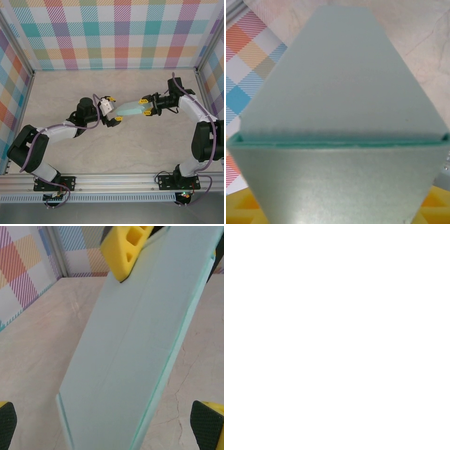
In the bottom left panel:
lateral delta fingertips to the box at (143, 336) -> Right by 2.0 centimetres.
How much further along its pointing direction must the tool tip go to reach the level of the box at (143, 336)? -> Around 1.9 centimetres.
